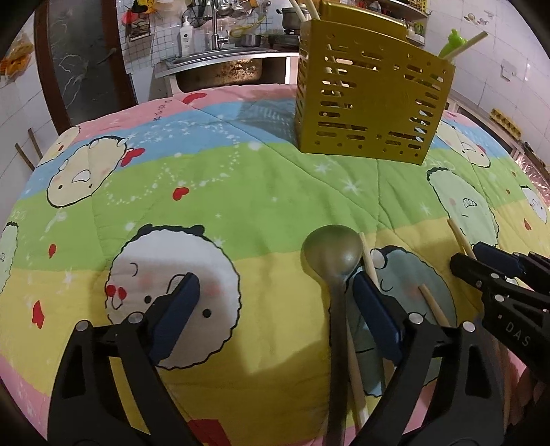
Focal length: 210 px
**Question:** If I'm looking through this camera, how far away is the surface at [200, 93]? Roughly is fine.
**Answer:** 30 cm.

**Question:** If I'm looking through this camera, how far away is the surface at [332, 334]? Roughly is fine.
**Answer:** 10 cm.

**Question:** If I'm looking through this camera, how far away is the surface at [256, 247]? Roughly is fine.
**Answer:** 13 cm.

